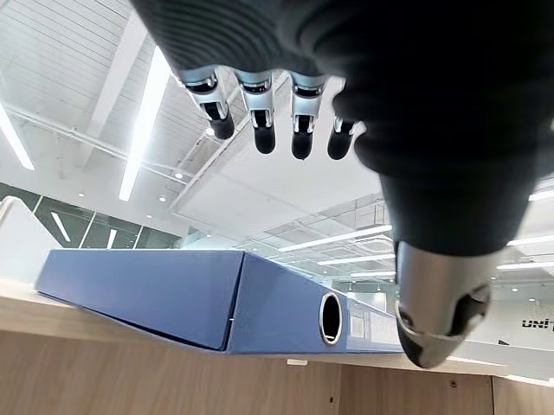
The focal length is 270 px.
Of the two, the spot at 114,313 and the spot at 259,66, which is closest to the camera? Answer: The spot at 259,66
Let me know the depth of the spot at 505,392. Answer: 0.467 m
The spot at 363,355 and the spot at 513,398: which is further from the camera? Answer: The spot at 513,398
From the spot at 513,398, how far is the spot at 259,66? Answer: 0.645 m
